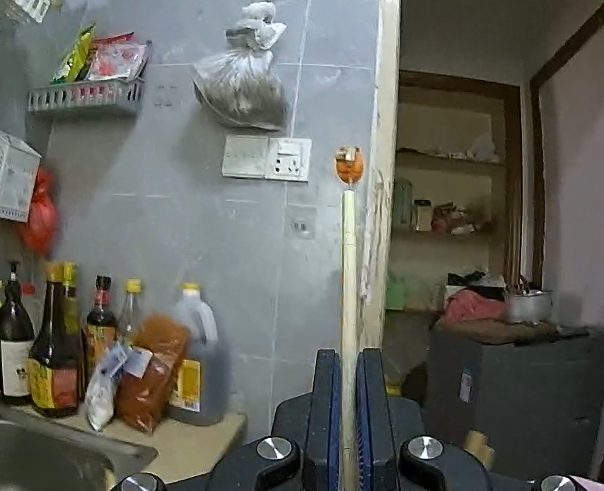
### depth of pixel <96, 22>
Its depth is about 912 millimeters.

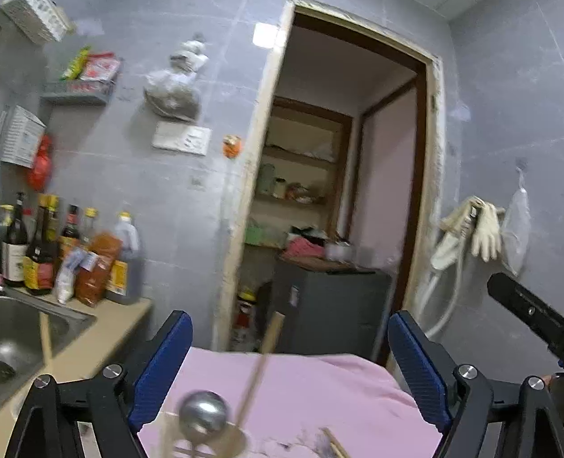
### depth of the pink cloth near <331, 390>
Its depth is about 439 millimeters.

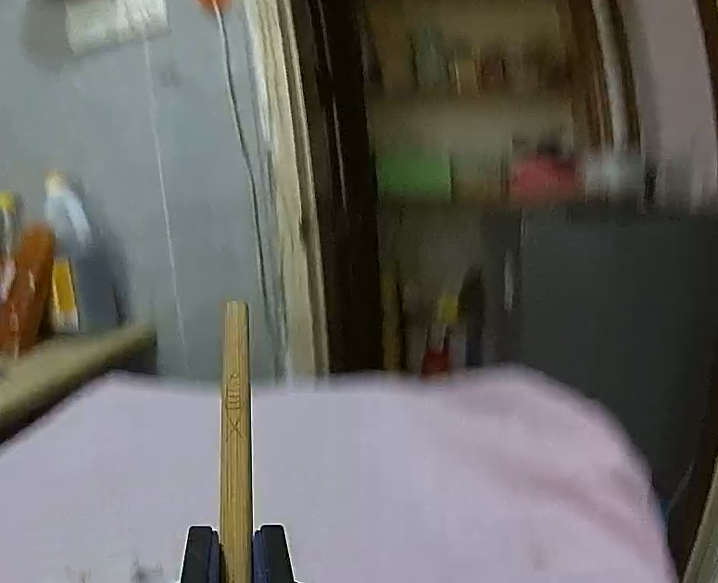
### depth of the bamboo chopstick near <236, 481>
Its depth is about 129 millimeters.

